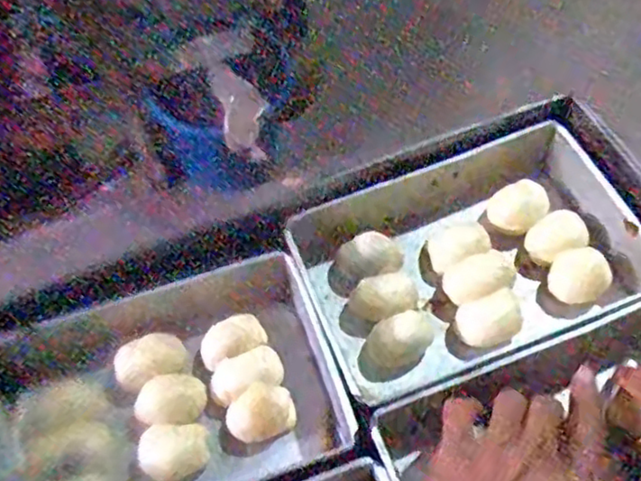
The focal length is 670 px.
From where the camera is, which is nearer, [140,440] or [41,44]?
[41,44]

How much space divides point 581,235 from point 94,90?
1.063ft

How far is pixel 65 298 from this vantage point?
15.75 inches

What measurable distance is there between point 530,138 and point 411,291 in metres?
0.142

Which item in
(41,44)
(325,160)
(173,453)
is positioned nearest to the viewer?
(41,44)

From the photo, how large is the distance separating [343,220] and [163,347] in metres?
0.145

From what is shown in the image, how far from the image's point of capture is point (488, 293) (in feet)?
1.444

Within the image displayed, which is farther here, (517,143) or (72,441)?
(517,143)

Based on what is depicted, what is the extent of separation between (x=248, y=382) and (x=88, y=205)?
0.474ft

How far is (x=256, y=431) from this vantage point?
1.331ft

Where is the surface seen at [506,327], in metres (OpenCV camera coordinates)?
(0.120, 0.056, 0.433)

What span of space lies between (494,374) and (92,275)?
0.798ft

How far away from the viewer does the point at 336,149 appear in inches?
18.52

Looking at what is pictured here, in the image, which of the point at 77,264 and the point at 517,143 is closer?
the point at 77,264

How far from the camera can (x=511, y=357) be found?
385 millimetres

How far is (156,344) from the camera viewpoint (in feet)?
1.415

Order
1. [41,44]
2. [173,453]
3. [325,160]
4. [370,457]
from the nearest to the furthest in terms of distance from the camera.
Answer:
1. [41,44]
2. [370,457]
3. [173,453]
4. [325,160]

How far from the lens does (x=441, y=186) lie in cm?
47.4

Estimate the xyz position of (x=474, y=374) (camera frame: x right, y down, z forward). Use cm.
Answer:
(8.7, 7.6, 38.0)

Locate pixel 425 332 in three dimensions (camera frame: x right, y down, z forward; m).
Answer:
(0.066, 0.058, 0.424)

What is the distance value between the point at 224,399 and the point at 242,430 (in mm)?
22

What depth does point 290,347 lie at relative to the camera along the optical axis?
46.9cm

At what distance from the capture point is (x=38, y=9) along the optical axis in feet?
0.751
